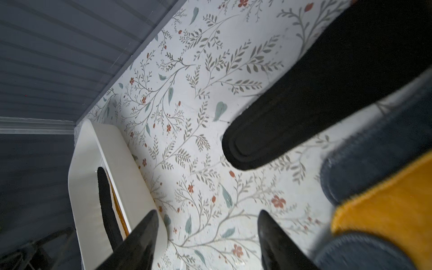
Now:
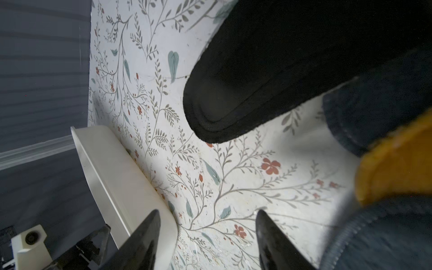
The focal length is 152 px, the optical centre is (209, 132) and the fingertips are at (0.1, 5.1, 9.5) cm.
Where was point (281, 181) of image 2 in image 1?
[283, 213]
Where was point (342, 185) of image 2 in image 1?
[323, 222]
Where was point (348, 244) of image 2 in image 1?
[323, 260]
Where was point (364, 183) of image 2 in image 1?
[336, 222]
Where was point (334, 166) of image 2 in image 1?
[320, 209]
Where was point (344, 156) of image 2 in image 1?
[327, 204]
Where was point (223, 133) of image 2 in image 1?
[250, 164]
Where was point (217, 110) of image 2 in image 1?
[248, 147]
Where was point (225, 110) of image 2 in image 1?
[254, 148]
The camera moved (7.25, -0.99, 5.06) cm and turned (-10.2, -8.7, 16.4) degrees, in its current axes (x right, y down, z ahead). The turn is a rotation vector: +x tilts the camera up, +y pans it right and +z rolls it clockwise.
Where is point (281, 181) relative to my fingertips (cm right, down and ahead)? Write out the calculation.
Match in image 1: (283, 213)
Lens distortion: small
Without the rotation = (283, 213) rotated by (10.2, 8.7, -16.4) degrees = (325, 160)
Disparity in x = 325 - 281 = 44 px
Pixels from centre = 325 - 209 = 116 px
Depth = (focal length * move right - pixels from centre * move ahead) / disparity = (152 * 7.25 - 116 * 5.06) / 44 = (1102 - 586.96) / 44 = 515.04 / 44 = 11.7 cm
Right of the camera ≈ 5.6 cm
Down from the camera ≈ 3.5 cm
Offset = (right, down, depth) - fingertips = (5.6, 3.5, 11.7) - (0.1, 5.1, 9.5) = (5.5, -1.6, 2.2) cm
Between the fingers? no
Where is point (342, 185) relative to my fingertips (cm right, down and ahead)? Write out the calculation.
Match in image 1: (323, 222)
Lens distortion: small
Without the rotation = (323, 222) rotated by (10.2, 8.7, -16.4) degrees = (373, 159)
Disparity in x = 373 - 342 = 31 px
Pixels from centre = 373 - 209 = 164 px
Depth = (focal length * move right - pixels from centre * move ahead) / disparity = (152 * 7.25 - 164 * 5.06) / 31 = (1102 - 829.84) / 31 = 272.16 / 31 = 8.8 cm
Right of the camera ≈ 7.8 cm
Down from the camera ≈ 2.8 cm
Offset = (right, down, depth) - fingertips = (7.8, 2.8, 8.8) - (0.1, 5.1, 9.5) = (7.7, -2.3, -0.7) cm
Between the fingers? no
